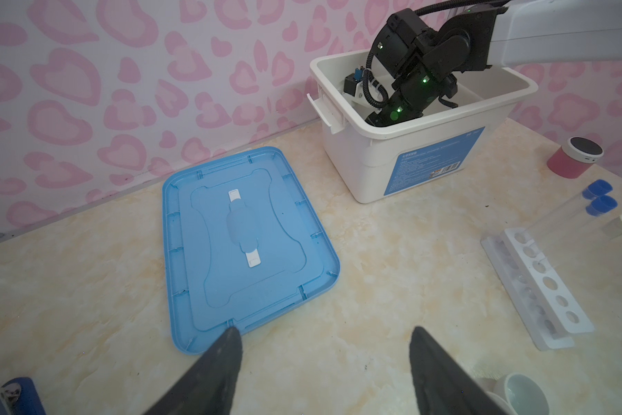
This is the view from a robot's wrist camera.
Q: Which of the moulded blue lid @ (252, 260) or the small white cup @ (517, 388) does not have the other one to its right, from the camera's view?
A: the small white cup
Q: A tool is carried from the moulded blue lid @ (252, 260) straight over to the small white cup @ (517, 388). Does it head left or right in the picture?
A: right
